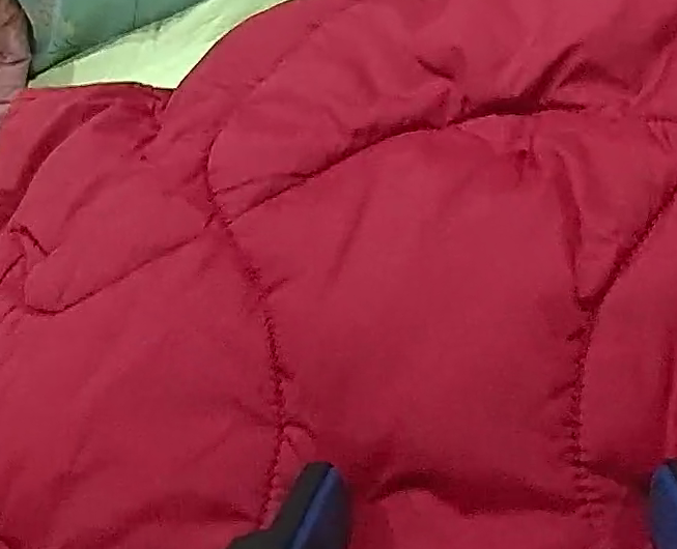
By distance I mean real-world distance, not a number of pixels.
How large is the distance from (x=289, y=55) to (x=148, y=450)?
16.9 centimetres

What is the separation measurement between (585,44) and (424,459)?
0.134 meters

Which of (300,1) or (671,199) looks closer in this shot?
(671,199)

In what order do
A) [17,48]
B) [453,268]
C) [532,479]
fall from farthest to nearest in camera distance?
[17,48], [453,268], [532,479]

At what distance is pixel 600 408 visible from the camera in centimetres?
11.2

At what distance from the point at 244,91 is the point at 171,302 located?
11.6cm

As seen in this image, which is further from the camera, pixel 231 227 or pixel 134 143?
pixel 134 143

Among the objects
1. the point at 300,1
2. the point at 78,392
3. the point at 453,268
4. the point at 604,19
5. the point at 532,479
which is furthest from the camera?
the point at 300,1

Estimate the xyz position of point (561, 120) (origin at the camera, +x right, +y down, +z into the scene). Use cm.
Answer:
(5.8, -4.2, 15.9)

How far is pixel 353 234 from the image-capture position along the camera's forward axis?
0.148m

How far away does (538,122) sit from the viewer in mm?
162

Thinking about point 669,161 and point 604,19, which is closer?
point 669,161

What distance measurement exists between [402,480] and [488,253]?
0.051 m

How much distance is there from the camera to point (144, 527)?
0.425 feet

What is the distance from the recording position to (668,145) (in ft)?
0.462

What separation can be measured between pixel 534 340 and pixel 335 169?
7.8 cm

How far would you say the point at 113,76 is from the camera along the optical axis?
2.109 ft

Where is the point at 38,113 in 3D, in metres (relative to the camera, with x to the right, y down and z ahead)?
(-0.192, -0.099, 0.360)

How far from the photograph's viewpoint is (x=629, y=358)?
0.114m

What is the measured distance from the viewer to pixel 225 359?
142mm

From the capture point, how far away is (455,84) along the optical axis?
0.182m

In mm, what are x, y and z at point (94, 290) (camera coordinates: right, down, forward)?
(-75, 4, 184)

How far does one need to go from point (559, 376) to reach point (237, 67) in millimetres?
203
